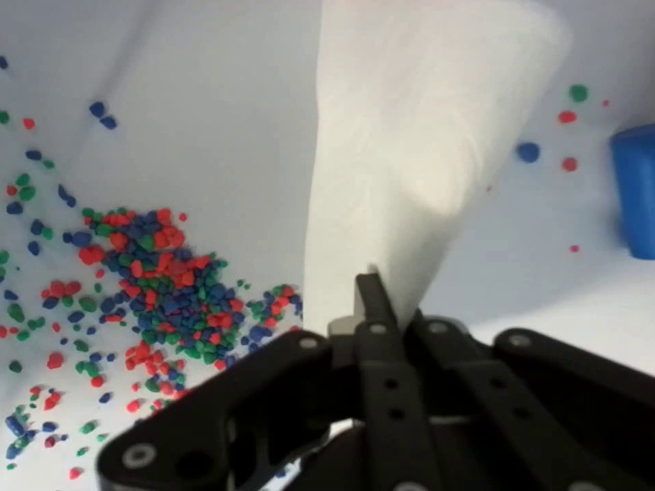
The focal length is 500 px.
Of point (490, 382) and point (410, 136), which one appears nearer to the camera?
point (490, 382)

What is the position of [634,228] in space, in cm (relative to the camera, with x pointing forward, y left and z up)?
(26.2, -15.3, 0.9)

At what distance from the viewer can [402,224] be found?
15.4 centimetres

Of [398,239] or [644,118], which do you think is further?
[644,118]

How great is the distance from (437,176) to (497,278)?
0.467 ft

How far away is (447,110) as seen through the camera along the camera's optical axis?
14.9 centimetres

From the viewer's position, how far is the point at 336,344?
0.13 m

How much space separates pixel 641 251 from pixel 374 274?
172 millimetres

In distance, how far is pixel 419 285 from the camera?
148mm

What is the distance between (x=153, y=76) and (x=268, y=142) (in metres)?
0.06

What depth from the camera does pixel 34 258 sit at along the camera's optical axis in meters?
0.24

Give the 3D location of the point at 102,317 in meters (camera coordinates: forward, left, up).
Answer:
(0.249, 0.115, -0.037)

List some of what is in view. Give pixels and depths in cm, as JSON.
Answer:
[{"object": "sheet", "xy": [398, 102], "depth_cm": 15.3}, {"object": "blue cylinder", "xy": [654, 191], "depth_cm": 25.2}]

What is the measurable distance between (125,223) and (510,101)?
0.18 m

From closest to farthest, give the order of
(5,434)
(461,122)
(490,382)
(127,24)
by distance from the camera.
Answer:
1. (490,382)
2. (461,122)
3. (127,24)
4. (5,434)

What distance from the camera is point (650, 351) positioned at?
0.970 ft

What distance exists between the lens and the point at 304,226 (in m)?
0.26

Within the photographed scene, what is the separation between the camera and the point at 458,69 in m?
0.15
